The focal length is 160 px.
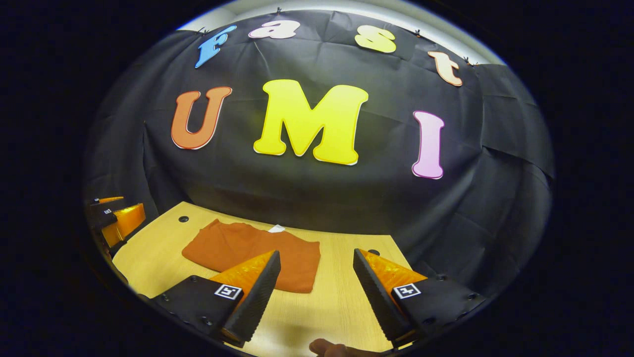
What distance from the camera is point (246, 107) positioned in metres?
0.461

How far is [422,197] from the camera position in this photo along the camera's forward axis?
0.578m

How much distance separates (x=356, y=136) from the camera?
49.3cm

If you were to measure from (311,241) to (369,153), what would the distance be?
0.433m

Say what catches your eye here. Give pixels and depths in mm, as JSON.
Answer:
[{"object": "garment", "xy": [247, 248], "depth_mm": 465}, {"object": "table", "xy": [337, 297], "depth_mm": 324}]

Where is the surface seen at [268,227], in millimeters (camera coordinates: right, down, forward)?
(-211, 217, 635)

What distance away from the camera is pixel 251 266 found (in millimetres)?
103

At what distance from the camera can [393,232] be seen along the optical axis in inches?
26.10

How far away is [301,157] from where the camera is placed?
20.28 inches

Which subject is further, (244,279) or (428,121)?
(428,121)

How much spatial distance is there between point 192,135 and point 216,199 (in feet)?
1.069

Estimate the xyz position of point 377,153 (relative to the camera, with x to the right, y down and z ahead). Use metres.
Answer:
(0.202, -0.110, 0.510)

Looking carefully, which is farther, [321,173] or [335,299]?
[321,173]

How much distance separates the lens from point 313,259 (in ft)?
1.527

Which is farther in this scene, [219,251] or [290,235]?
[290,235]

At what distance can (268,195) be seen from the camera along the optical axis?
1.877 ft

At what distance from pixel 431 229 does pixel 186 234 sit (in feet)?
3.701
